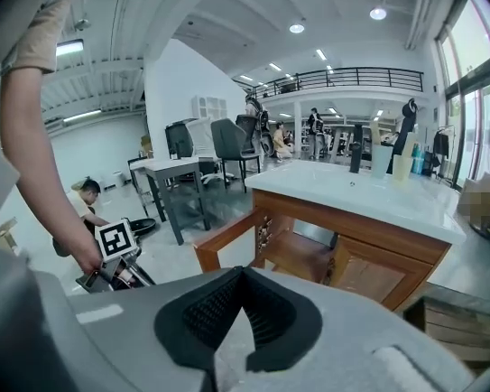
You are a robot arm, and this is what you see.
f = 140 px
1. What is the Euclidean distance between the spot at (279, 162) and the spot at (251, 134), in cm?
roughly 160.3 cm
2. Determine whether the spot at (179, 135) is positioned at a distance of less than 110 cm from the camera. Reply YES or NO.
NO
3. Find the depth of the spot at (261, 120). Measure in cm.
roughly 237.8 cm
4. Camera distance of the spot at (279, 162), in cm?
roughly 353.6 cm
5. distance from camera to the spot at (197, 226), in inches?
roughly 59.4 in
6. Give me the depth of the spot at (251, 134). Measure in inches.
roughly 84.9 in
